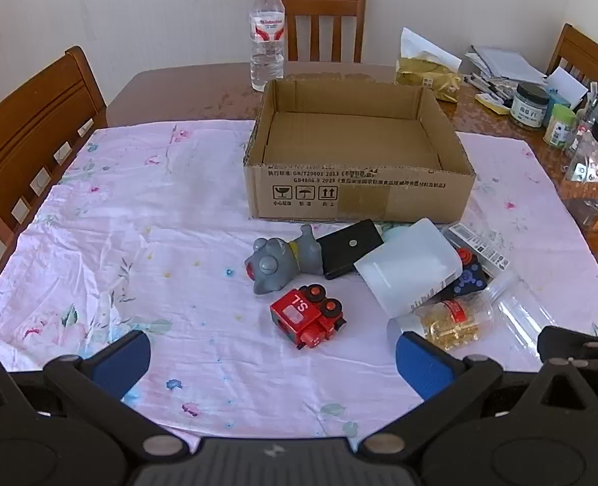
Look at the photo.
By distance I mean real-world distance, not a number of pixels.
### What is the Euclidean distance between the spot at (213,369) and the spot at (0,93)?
195.4 cm

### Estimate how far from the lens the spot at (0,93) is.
134.1 cm

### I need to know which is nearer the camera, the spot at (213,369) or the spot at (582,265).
the spot at (213,369)

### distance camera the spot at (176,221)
42.3 cm

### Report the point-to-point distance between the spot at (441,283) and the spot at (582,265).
25.3 cm

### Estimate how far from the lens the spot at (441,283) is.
31.6 cm

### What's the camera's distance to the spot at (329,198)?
40.3 cm

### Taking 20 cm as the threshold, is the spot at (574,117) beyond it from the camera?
yes

